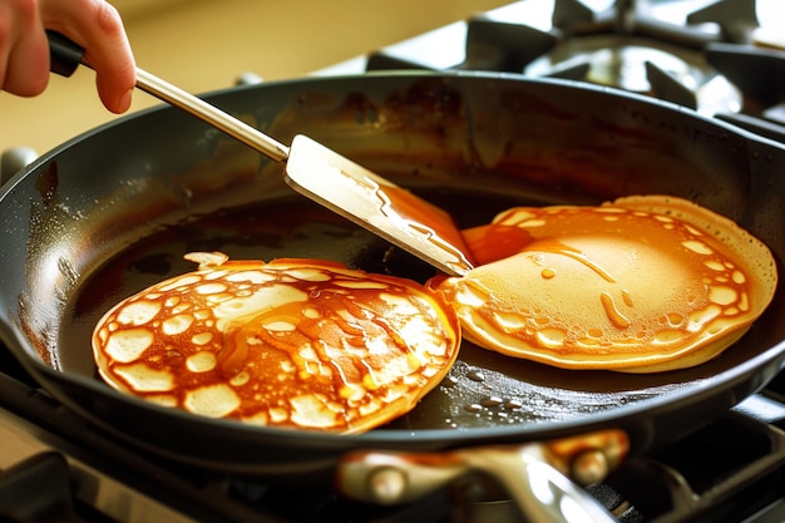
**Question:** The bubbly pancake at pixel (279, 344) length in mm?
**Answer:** 131

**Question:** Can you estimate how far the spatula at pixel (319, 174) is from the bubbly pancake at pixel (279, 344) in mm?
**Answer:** 87

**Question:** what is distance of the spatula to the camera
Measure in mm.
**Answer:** 568

